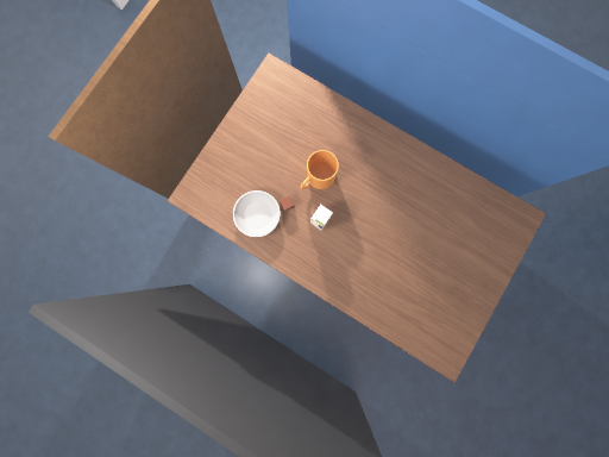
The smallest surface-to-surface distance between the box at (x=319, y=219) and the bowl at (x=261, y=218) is 0.089 m.
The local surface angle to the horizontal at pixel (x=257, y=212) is 0°.
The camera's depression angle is 83°.
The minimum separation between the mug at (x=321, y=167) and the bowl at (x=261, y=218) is 0.078 m.
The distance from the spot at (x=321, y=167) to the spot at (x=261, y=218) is 0.236 m.
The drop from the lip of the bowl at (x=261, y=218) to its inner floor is 0.029 m.
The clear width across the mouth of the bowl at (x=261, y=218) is 0.126 m.
